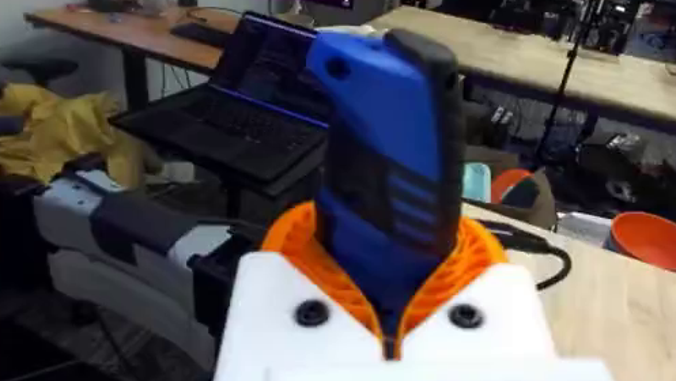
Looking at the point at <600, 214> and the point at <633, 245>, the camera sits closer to the point at <633, 245>.
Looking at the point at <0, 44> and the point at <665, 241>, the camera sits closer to the point at <665, 241>.
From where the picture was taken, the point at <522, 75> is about 184 cm away.
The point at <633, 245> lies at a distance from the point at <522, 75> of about 110 cm.
